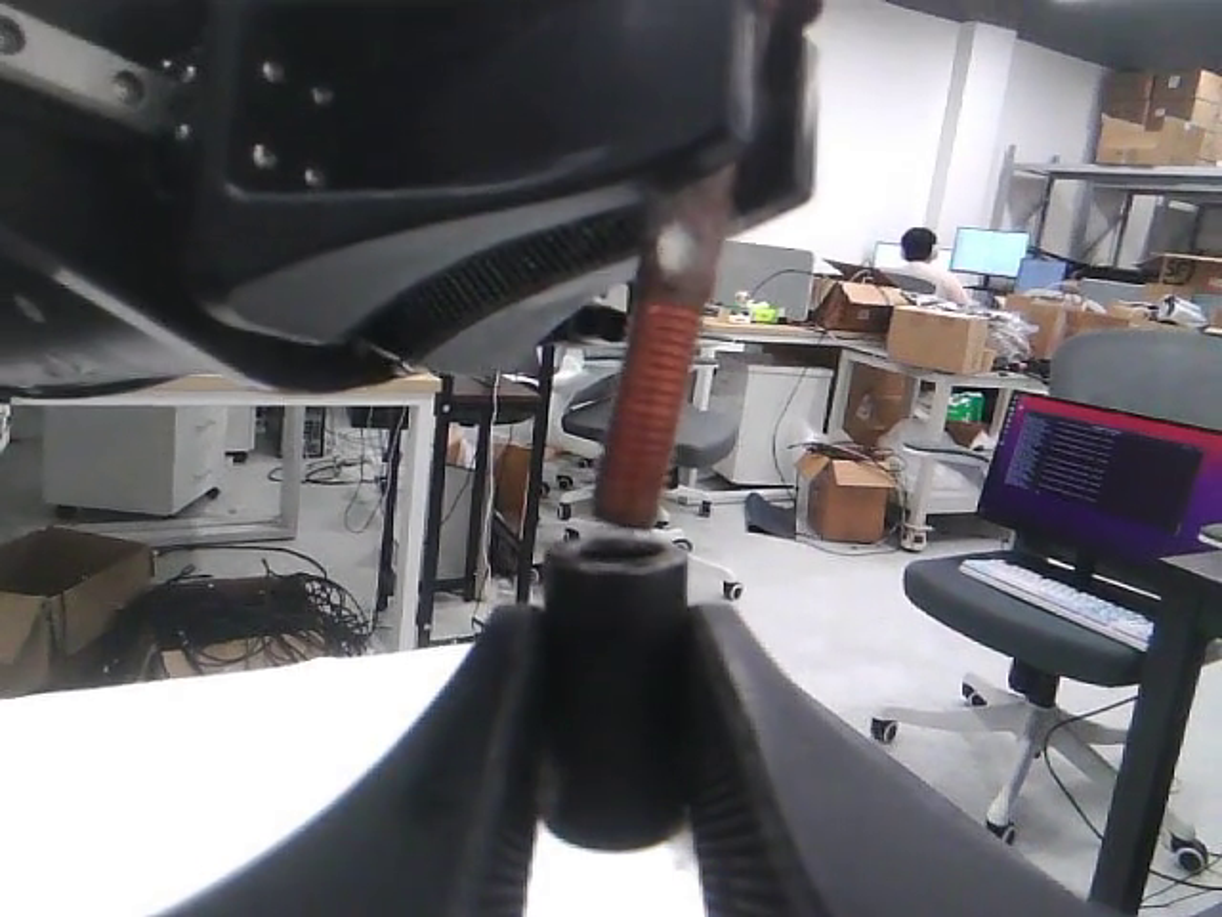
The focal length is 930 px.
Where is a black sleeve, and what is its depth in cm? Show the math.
Location: (611, 640)
Edge pixels: (614, 530), (614, 851)
Size in pixels = 851 - 530 = 321 px
Real size ≈ 3.7 cm
Distance from the camera = focal length · real size / size in pixels = 930 · 3.7 / 321 = 10.7 cm
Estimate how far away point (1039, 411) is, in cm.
206.0
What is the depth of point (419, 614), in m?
2.083
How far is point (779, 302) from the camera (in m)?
3.767
